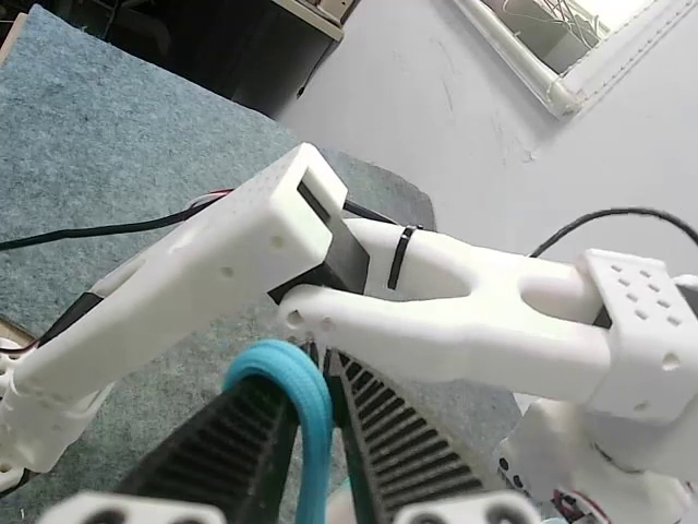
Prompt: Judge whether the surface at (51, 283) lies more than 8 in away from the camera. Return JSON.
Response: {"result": true}

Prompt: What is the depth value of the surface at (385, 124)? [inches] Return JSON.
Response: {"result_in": 37.3}

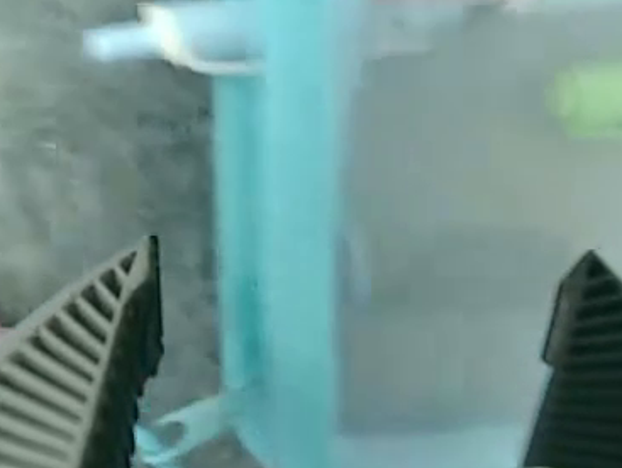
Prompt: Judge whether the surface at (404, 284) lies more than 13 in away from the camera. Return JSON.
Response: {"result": false}

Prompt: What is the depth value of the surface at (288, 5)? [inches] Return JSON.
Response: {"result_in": 4.1}

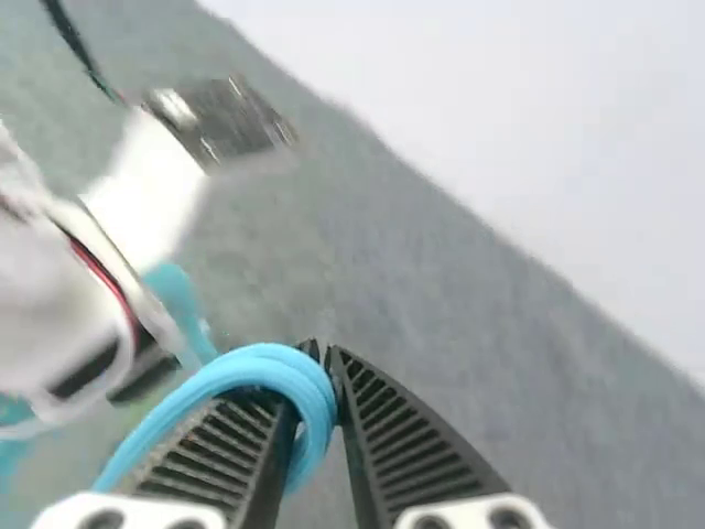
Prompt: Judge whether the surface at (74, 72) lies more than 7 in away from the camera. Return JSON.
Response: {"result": true}

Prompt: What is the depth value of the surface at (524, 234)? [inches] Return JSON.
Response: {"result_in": 20.5}

